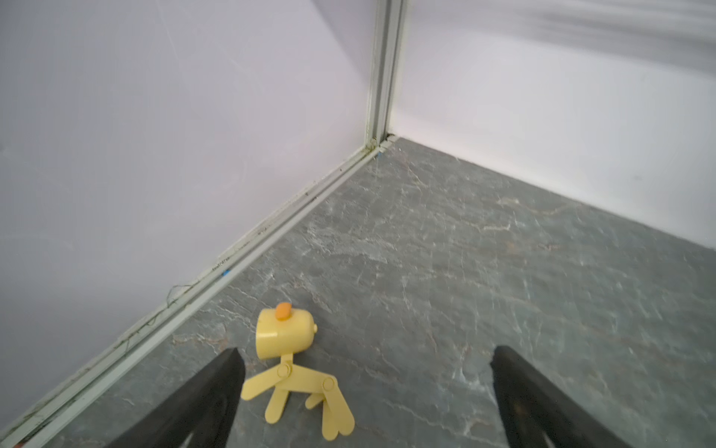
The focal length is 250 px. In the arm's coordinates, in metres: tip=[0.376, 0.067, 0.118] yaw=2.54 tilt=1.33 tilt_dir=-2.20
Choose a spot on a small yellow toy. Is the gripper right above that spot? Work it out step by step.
Small yellow toy: pixel (287, 329)
Going straight down, the gripper lands at: (347, 430)
Offset right in the picture ≈ -0.044 m
Offset up in the picture ≈ 0.050 m
Picture right, in the arm's axes = (cos(yaw), sin(yaw)) = (cos(2.54), sin(2.54)) = (-0.824, 0.566)
Picture up, in the arm's axes = (-sin(yaw), cos(yaw)) = (-0.566, -0.824)
Move = offset right × picture right + offset up × picture up = -0.044 × (-0.824, 0.566) + 0.050 × (-0.566, -0.824) = (0.008, -0.066) m
Target = tip + move = (0.376, 0.067) + (0.008, -0.066) = (0.384, 0.001) m
Length of the move = √(0.008² + (-0.066)²) = 0.066 m
Lined up (within 0.02 m)? 0.066 ≥ 0.02, so no
